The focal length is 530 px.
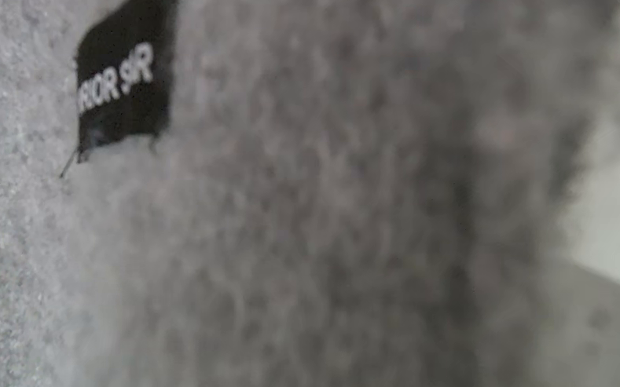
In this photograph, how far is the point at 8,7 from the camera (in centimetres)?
11.9

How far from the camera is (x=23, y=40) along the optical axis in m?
0.117

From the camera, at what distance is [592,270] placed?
6.26 inches

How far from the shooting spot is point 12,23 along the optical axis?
118 mm
